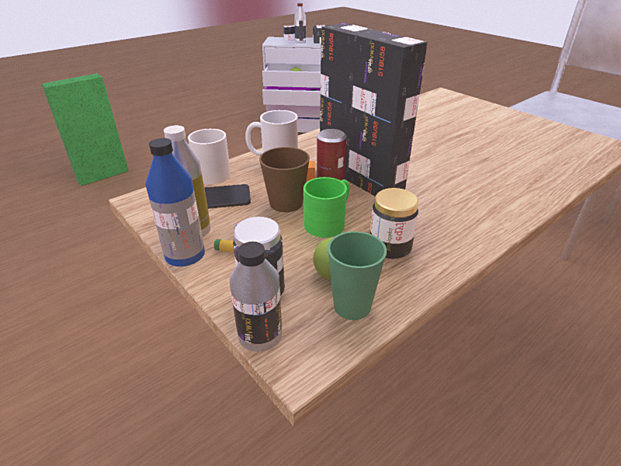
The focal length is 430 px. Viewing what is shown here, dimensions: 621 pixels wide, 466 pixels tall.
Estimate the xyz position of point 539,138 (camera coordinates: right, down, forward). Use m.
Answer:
(0.570, -0.235, 1.072)

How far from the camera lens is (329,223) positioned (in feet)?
2.377

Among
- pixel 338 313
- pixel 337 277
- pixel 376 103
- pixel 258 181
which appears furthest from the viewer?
pixel 258 181

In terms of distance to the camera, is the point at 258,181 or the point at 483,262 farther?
the point at 258,181

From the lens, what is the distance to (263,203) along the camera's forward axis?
0.831 meters

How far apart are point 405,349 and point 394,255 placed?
0.707 m

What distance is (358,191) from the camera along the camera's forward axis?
0.866 metres

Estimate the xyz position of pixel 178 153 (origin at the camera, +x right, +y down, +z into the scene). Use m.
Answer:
(-0.200, -0.121, 0.655)

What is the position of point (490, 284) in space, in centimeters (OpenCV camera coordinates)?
(63.8, 18.3, 152.6)

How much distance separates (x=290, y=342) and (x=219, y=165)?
449 mm

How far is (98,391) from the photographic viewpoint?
1.184 m

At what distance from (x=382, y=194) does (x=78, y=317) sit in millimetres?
1184

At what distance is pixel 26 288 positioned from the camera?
4.957 feet

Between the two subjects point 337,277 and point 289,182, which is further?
point 289,182

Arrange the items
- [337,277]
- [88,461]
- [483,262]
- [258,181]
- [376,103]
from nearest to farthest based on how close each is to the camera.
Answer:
[337,277] < [483,262] < [376,103] < [258,181] < [88,461]

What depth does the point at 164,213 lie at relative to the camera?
2.034ft

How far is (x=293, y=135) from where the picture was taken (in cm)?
88.9

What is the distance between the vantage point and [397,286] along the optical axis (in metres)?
0.644

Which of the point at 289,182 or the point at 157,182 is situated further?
the point at 289,182

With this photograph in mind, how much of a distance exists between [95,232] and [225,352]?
879 mm

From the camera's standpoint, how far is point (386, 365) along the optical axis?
1.252 metres

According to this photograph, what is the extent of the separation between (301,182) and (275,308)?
31.2 centimetres

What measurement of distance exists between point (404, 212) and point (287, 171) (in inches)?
8.59
